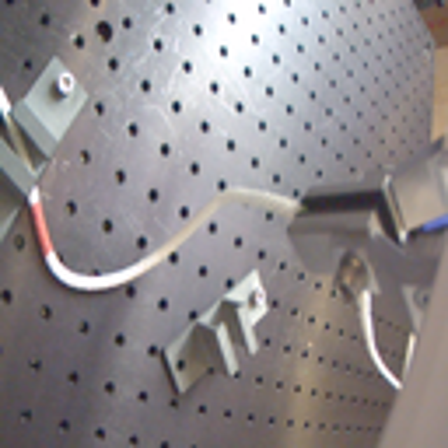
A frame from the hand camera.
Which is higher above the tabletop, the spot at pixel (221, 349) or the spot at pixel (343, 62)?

The spot at pixel (221, 349).

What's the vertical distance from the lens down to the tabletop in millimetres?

Approx. 221mm.

